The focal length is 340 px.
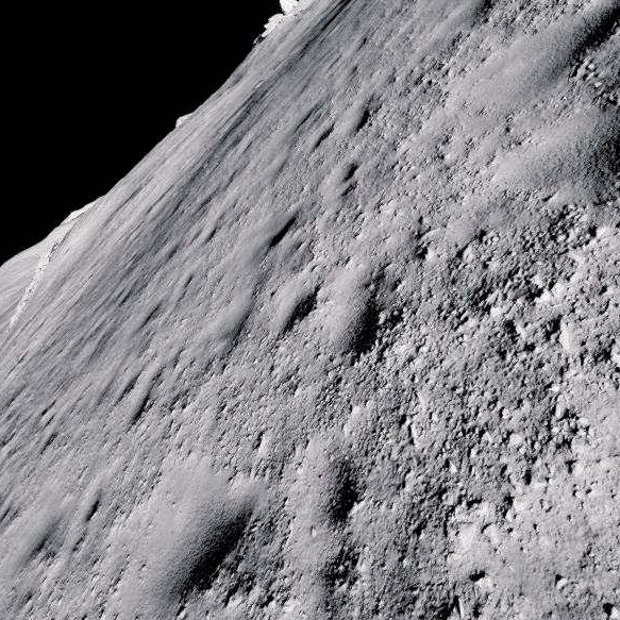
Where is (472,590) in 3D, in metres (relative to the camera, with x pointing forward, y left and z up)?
(1.74, -0.82, -1.41)

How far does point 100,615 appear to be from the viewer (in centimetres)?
346

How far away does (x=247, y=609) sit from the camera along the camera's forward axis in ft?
8.11

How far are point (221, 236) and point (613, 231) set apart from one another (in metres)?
6.53

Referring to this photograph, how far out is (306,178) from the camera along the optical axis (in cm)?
591

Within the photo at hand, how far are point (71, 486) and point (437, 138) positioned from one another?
736 centimetres

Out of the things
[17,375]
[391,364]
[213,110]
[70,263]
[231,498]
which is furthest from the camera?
[213,110]

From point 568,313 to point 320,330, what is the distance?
2076mm

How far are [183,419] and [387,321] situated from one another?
118 inches

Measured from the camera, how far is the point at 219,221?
316 inches

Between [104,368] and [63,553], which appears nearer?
[63,553]

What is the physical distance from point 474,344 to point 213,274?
5118 mm

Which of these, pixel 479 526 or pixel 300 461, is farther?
pixel 300 461

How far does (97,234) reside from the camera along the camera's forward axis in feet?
91.9

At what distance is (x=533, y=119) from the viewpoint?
311 centimetres

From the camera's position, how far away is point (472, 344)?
94.5 inches

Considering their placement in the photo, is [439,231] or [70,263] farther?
[70,263]

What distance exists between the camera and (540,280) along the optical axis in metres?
2.32

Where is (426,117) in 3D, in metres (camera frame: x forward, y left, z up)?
(4.32, -1.50, 2.47)

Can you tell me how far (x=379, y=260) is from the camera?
3.51m

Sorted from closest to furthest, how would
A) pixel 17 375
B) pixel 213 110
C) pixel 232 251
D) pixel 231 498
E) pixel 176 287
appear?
pixel 231 498, pixel 232 251, pixel 176 287, pixel 17 375, pixel 213 110

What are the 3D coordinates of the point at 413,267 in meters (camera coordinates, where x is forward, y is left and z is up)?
(3.15, -0.96, 0.40)

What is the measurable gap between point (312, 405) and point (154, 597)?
7.34ft
